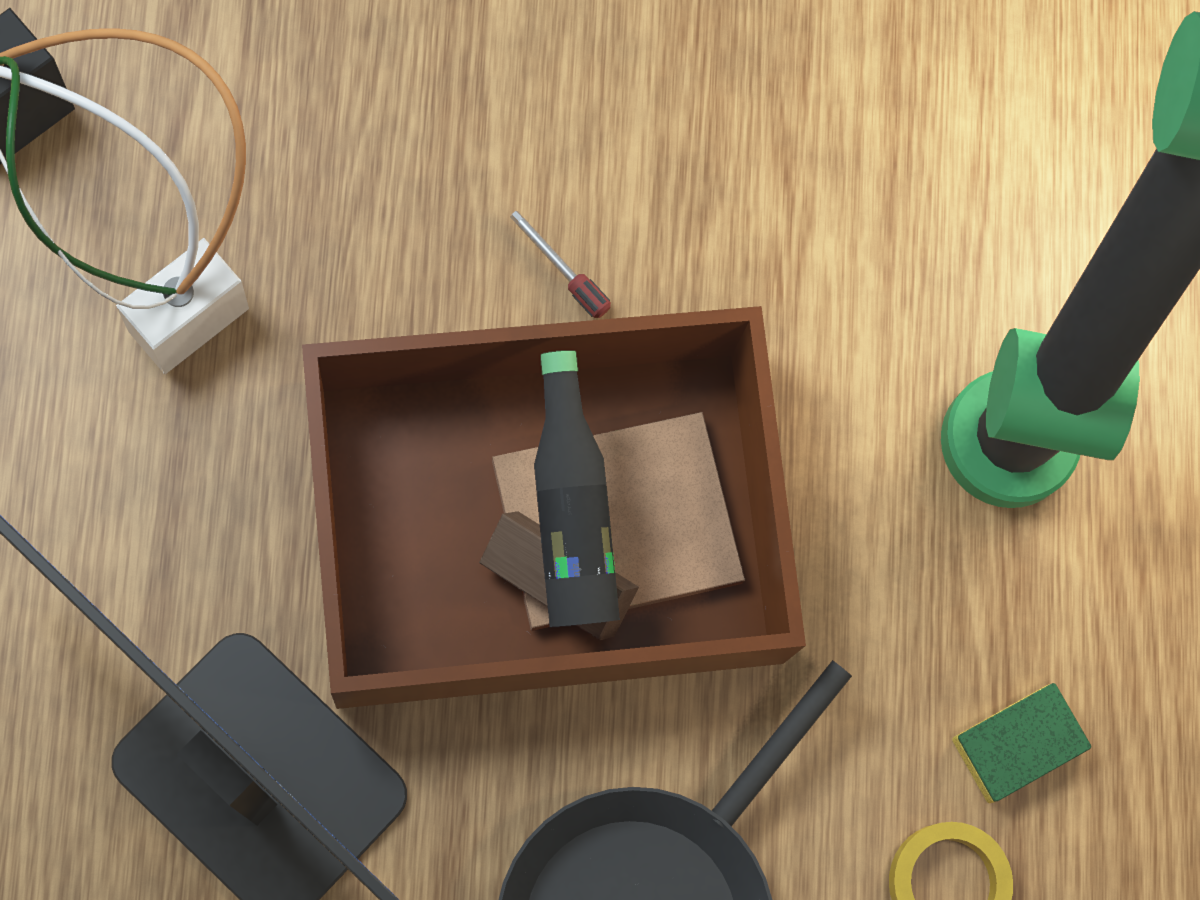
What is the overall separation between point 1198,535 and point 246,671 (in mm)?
877

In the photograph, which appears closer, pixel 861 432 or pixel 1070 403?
pixel 1070 403

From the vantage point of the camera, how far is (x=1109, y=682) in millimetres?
1958

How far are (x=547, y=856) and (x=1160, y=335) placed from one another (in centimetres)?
75.5

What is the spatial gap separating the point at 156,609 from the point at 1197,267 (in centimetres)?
93.1

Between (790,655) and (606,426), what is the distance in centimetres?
27.3

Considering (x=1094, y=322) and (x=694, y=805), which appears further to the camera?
(x=694, y=805)

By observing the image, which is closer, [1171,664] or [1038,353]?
[1038,353]

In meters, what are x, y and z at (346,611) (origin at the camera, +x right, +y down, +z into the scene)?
(-0.225, 0.143, 1.916)

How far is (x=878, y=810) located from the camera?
1.916 m

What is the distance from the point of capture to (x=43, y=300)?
1.961 metres

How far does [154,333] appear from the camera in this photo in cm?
187.2

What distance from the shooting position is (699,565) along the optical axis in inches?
75.92

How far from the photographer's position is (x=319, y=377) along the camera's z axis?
6.087 feet

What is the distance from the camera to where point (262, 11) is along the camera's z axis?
6.694 ft

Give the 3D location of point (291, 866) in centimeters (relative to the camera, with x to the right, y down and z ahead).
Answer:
(-26.5, 35.8, 185.5)

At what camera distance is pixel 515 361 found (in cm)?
193.1
